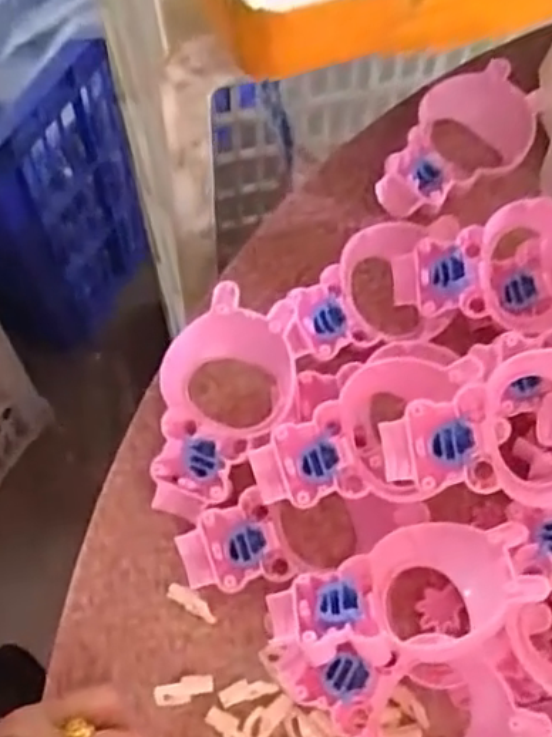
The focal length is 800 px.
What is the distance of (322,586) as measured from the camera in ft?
1.009

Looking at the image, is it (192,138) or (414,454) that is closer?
(414,454)

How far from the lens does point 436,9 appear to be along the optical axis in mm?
319

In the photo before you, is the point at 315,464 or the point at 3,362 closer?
the point at 315,464

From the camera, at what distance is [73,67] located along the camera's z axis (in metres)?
0.910

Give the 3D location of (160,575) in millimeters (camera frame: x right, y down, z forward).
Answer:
(-51, 91, 347)

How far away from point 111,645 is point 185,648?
31 millimetres

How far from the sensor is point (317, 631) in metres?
0.292

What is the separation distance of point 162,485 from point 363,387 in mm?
98

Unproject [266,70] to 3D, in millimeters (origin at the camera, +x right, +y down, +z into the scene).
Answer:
(-3, -112, 320)

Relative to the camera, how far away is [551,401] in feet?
1.143

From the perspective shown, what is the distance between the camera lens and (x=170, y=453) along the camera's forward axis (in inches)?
14.07

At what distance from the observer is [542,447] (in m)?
0.341

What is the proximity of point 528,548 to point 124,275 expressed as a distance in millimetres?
1004

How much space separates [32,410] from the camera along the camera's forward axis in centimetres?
113.6

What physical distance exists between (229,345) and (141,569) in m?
0.108

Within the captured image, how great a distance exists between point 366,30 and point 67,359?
37.39 inches

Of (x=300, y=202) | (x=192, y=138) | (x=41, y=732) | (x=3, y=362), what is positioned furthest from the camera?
(x=3, y=362)

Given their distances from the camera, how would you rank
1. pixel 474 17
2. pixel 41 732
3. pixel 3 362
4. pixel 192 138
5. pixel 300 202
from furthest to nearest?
pixel 3 362, pixel 300 202, pixel 192 138, pixel 474 17, pixel 41 732

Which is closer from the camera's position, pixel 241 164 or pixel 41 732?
pixel 41 732

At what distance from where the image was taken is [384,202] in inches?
16.50

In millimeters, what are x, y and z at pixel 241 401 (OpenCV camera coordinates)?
(-17, 17, 389)

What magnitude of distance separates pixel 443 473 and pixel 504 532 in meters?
0.033
